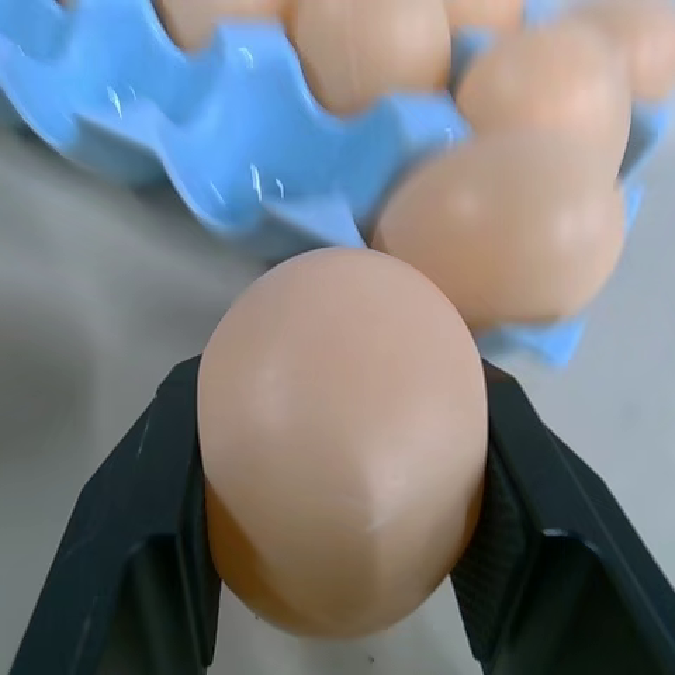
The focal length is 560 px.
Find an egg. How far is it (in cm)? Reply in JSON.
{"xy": [343, 383], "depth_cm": 6.1}
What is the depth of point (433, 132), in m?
0.116
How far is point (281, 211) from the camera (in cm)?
11.5
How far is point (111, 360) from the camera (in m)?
0.124
